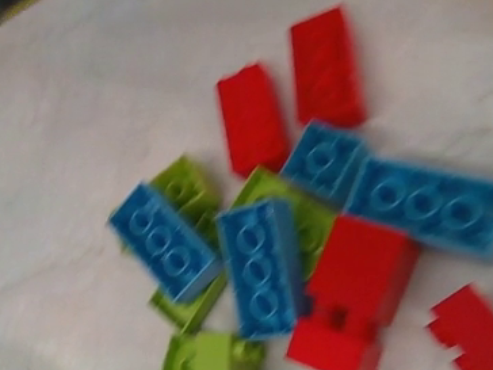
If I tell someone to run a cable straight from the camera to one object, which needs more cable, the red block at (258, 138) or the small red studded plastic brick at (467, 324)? The red block
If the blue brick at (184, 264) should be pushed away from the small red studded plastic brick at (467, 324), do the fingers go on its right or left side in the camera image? Right
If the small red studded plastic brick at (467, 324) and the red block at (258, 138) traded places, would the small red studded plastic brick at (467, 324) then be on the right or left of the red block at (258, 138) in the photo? Left
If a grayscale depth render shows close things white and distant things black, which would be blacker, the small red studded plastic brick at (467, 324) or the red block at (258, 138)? The red block
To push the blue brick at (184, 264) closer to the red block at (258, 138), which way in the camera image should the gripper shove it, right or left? Right
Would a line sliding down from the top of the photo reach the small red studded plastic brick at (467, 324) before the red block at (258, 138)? No
